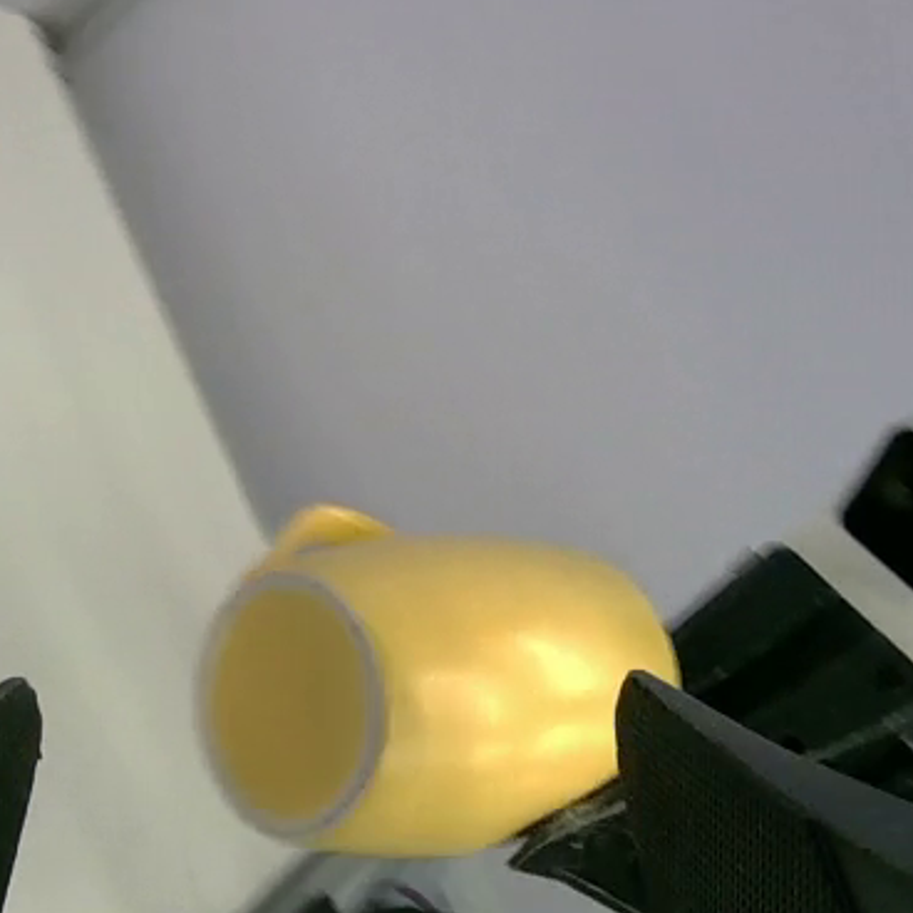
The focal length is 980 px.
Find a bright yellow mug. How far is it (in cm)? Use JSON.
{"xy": [410, 693], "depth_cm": 18.6}
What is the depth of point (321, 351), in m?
0.83
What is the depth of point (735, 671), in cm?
26.1
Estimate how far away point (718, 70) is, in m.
0.64
